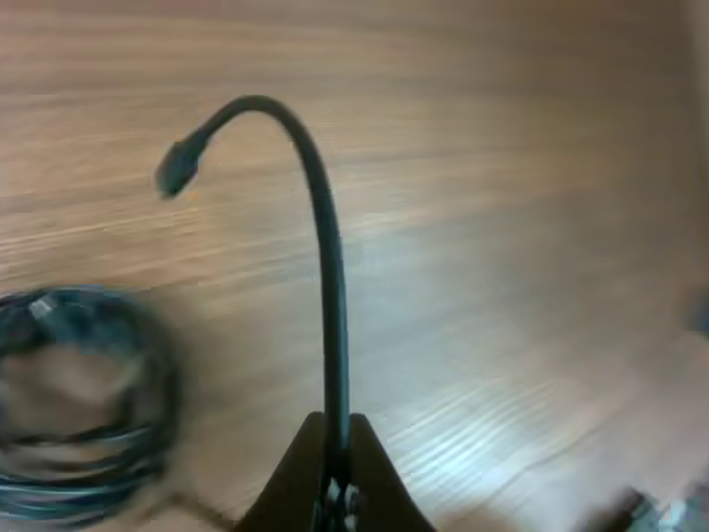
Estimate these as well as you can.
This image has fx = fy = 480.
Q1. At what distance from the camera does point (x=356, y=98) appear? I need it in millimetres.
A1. It's 351 mm away.

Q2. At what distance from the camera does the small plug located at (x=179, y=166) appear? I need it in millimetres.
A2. It's 274 mm away.

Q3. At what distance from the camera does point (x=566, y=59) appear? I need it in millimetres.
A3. It's 515 mm away.

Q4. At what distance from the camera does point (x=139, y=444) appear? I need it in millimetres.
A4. It's 252 mm away.

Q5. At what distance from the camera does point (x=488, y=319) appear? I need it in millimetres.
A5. It's 416 mm away.

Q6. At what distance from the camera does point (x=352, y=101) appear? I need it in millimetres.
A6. It's 349 mm away.

